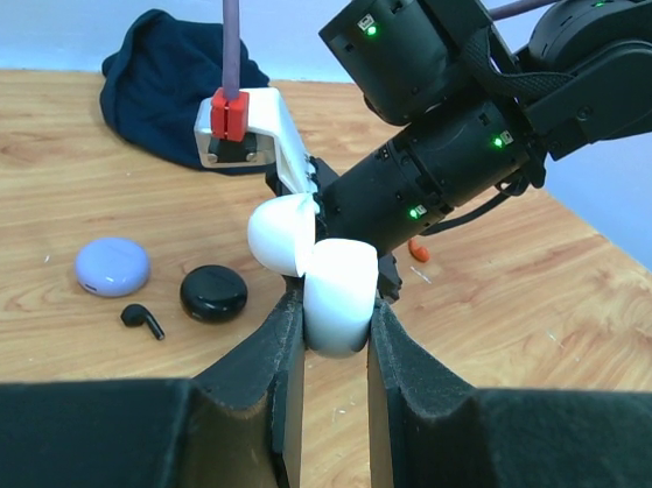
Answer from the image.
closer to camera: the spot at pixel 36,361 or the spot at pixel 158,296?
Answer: the spot at pixel 36,361
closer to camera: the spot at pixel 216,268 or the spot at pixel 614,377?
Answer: the spot at pixel 216,268
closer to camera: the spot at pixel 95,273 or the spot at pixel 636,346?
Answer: the spot at pixel 95,273
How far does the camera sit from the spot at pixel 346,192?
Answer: about 265 mm
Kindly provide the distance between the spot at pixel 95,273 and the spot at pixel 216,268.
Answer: about 83 mm
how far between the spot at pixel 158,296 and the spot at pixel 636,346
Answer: about 486 mm
